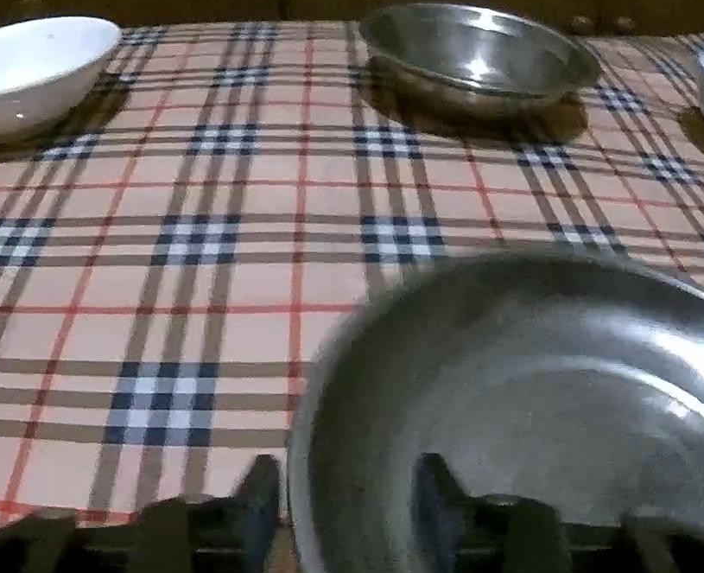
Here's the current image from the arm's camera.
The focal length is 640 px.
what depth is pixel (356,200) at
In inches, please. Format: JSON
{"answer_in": 13}
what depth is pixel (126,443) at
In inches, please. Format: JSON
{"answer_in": 8}
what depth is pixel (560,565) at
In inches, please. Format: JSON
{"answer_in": 3}
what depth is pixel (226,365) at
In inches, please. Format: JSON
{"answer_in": 9}
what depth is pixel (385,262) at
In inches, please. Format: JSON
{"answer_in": 11}
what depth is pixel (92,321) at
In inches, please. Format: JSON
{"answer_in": 10}
